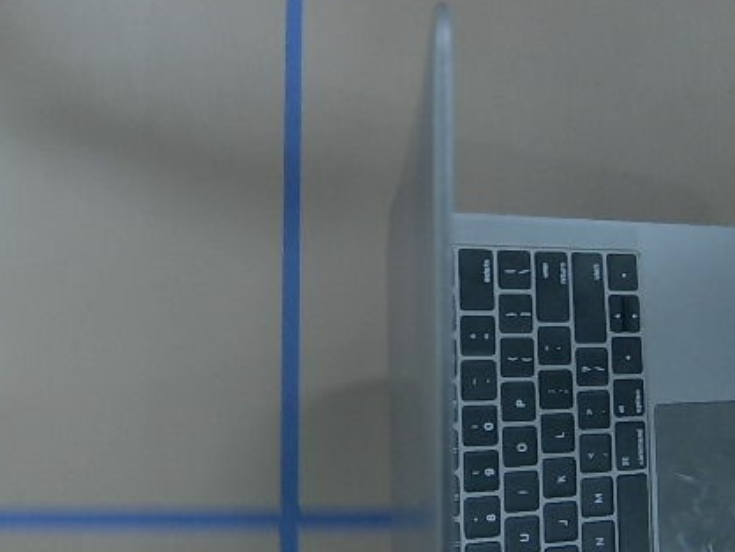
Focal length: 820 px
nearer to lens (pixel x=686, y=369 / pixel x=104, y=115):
pixel x=686, y=369
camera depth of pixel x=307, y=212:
18.2 in
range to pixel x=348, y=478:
17.0 in
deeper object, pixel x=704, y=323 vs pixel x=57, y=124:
pixel x=57, y=124
